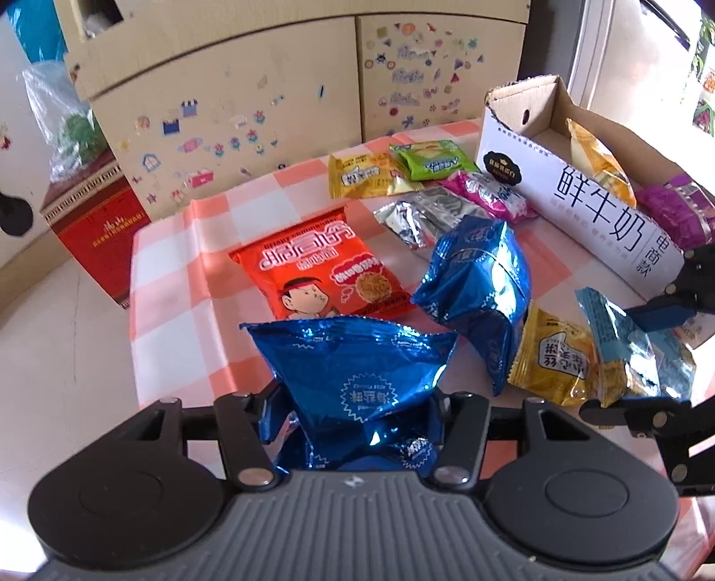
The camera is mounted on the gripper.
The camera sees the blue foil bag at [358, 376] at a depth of 4.3 inches.
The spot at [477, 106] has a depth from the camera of 15.4 inches.
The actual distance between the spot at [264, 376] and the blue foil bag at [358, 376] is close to 4.1 inches.
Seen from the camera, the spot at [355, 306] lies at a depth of 7.6 inches.
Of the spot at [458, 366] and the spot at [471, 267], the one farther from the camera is the spot at [458, 366].
